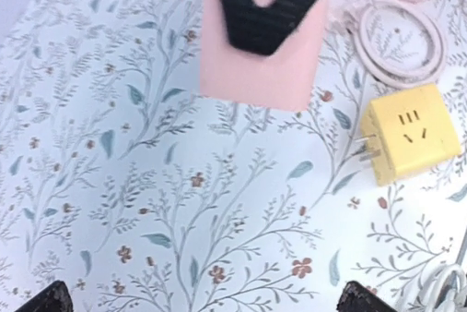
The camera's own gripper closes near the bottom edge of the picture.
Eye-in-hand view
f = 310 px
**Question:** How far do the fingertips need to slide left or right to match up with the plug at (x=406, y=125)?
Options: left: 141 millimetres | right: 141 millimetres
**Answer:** right: 141 millimetres

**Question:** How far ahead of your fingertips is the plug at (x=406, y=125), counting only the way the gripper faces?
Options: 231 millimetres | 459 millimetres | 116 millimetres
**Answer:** 116 millimetres

